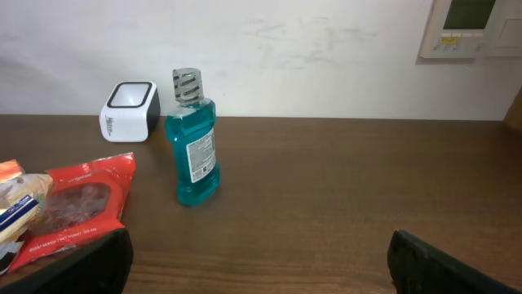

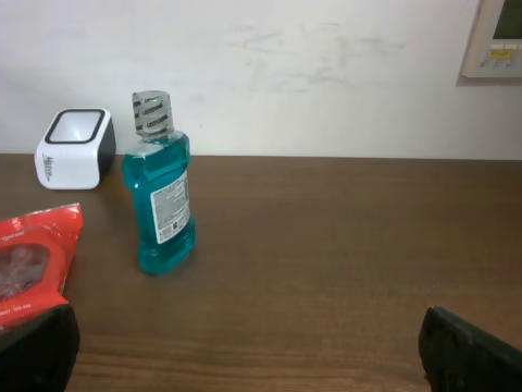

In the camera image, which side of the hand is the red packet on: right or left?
left
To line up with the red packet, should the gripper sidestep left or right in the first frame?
left
